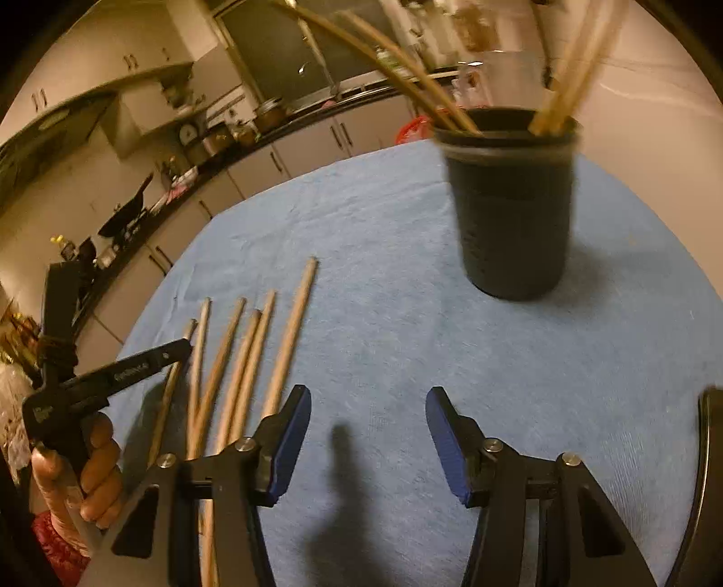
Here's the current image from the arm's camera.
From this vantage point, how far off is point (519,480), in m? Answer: 0.058 meters
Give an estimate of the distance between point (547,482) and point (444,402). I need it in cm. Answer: 5.2 centimeters
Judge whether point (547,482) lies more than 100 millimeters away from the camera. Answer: No
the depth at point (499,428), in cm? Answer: 10.7 centimeters
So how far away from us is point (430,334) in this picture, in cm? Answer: 15.2 centimeters
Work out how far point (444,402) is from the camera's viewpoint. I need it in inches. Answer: 4.0 inches
